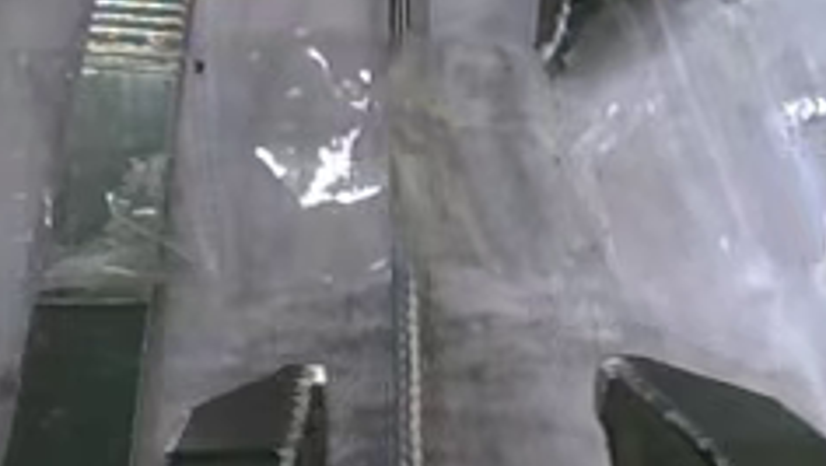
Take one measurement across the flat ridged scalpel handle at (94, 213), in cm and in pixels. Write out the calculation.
Physical span ~ 1.1 cm
Edges: (50, 205), (164, 226)
Span in the image = sqrt((164 - 50)**2 + (226 - 205)**2) = 116 px
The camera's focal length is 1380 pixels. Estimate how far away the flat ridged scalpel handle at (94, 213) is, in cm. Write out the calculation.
Distance from the camera = focal length * physical span / span in the image = 1380 * 1.1 / 116 = 13.1 cm
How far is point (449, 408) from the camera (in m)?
0.126
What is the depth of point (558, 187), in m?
0.141
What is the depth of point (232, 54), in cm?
14.8
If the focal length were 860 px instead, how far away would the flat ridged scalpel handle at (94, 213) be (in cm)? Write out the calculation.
Distance from the camera = focal length * physical span / span in the image = 860 * 1.1 / 116 = 8.2 cm
